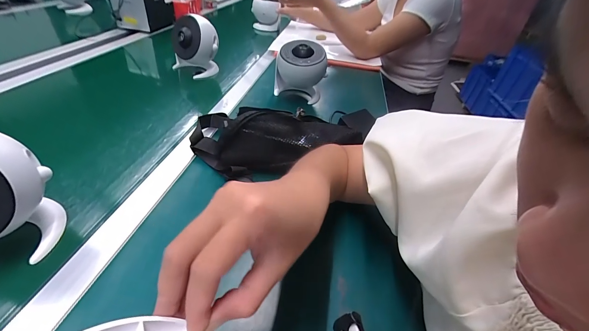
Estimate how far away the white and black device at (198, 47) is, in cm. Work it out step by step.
Edge pixels: (194, 13), (194, 79)
Physical size ≈ 17.5 cm
Size in the image = 79 − 13 = 66 px
Focal length ≈ 270 px
Distance = focal length × physical size ÷ size in the image = 270 × 17.5 ÷ 66 = 71.6 cm
